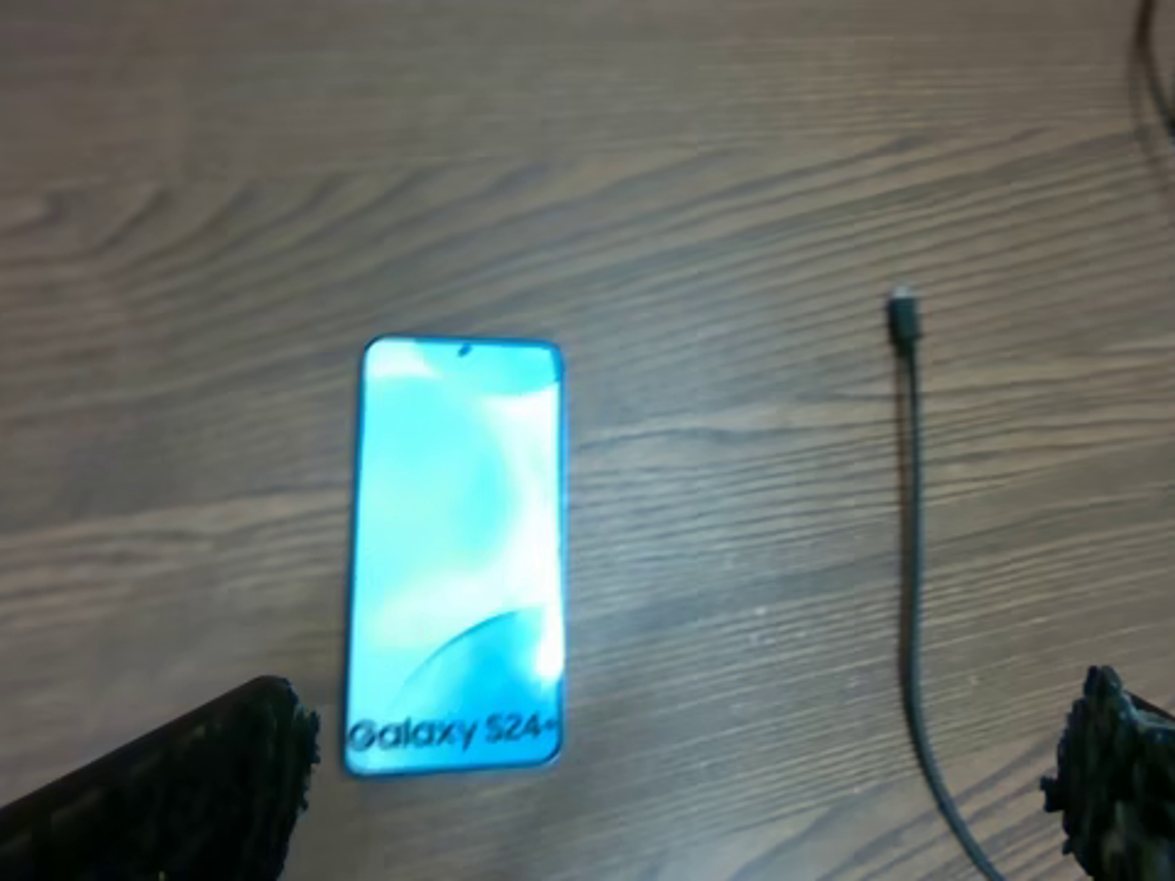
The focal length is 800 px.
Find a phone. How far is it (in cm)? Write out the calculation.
Location: (456, 644)
Opposite edges: (454, 338), (454, 769)
Span in pixels = 769 - 338 = 431 px
True span ≈ 15.6 cm
Depth = focal length × true span / span in pixels = 800 × 15.6 / 431 = 29.0 cm
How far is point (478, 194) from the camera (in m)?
0.329
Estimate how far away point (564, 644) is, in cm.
30.0
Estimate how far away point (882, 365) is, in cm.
35.7
